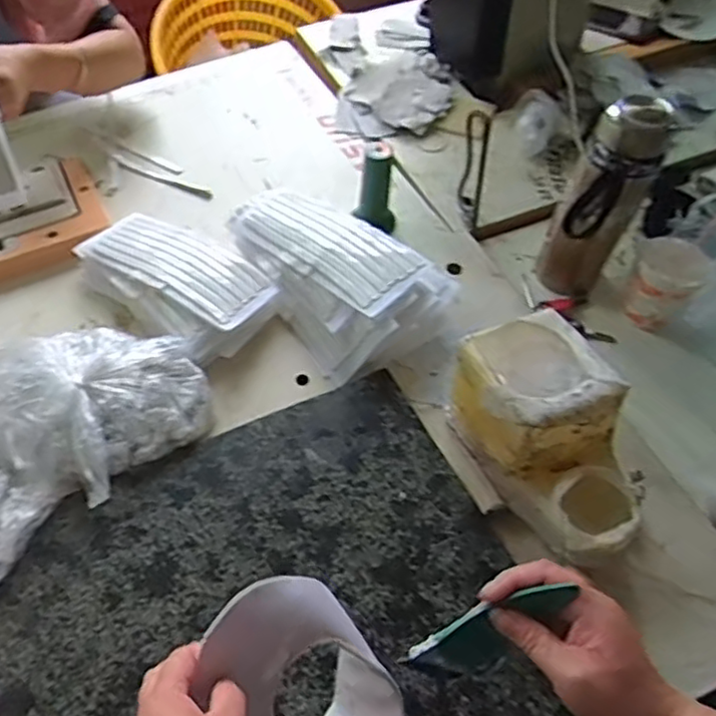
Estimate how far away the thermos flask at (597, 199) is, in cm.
75.7
